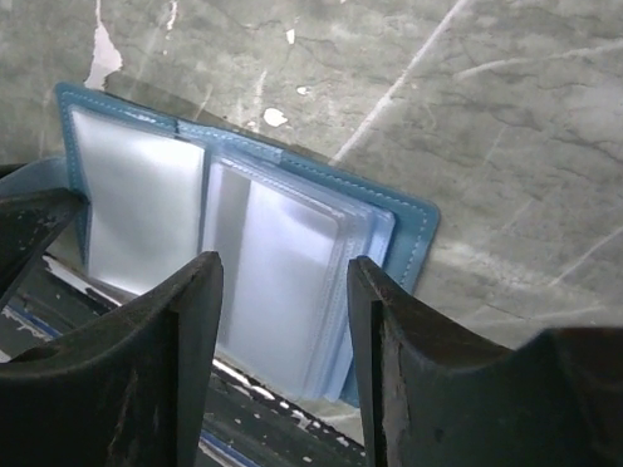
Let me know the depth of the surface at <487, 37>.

Roughly 131 millimetres.

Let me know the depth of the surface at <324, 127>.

Roughly 165 millimetres.

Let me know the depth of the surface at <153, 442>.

Roughly 87 millimetres.

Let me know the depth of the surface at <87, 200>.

Roughly 229 millimetres.

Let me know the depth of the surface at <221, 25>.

Roughly 165 millimetres.

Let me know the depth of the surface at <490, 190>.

Roughly 150 millimetres.

